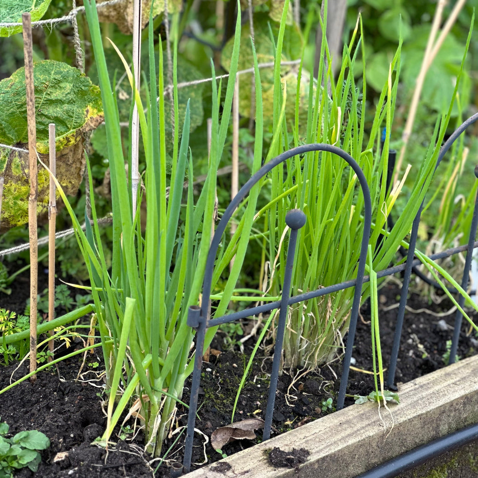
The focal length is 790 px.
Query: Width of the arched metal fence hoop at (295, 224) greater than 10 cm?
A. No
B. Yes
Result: B
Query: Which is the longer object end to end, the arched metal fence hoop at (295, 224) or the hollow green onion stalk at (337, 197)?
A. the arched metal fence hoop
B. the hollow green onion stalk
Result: B
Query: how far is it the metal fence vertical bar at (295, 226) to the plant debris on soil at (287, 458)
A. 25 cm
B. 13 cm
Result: A
